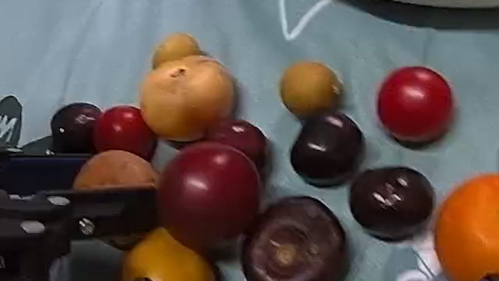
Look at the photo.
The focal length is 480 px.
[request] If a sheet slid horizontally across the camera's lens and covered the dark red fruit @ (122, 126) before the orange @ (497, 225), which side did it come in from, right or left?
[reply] left
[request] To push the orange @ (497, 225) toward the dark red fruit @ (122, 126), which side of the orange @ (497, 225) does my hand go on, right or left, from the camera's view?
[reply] right
